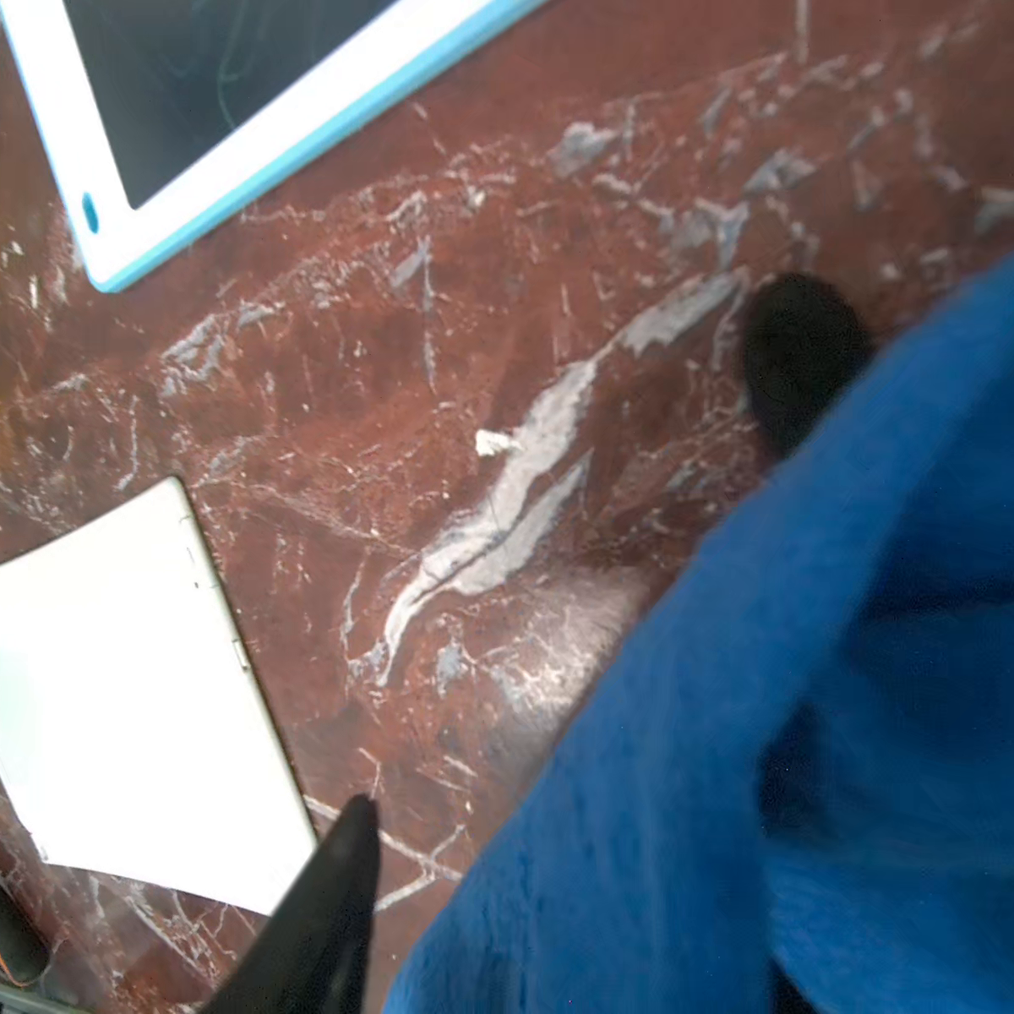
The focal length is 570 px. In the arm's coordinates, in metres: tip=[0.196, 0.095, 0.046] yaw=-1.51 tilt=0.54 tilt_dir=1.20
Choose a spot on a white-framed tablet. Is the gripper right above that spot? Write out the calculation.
White-framed tablet: pixel (190, 100)
Spot straight below the gripper: (586, 702)
Error right in the picture: about -0.101 m
Error up in the picture: about 0.124 m
Picture right, in the arm's axes = (cos(yaw), sin(yaw)) = (cos(-1.51), sin(-1.51)) = (0.061, -0.998)
Picture up, in the arm's axes = (-sin(yaw), cos(yaw)) = (0.998, 0.061)
Move = error right * picture right + error up * picture up = -0.101 * (0.061, -0.998) + 0.124 * (0.998, 0.061) = (0.118, 0.108) m
Target = tip + move = (0.196, 0.095) + (0.118, 0.108) = (0.314, 0.203) m
Length of the move = sqrt(0.118^2 + 0.108^2) = 0.160 m
Lined up (within 0.02 m)? 0.160 >= 0.02, so no
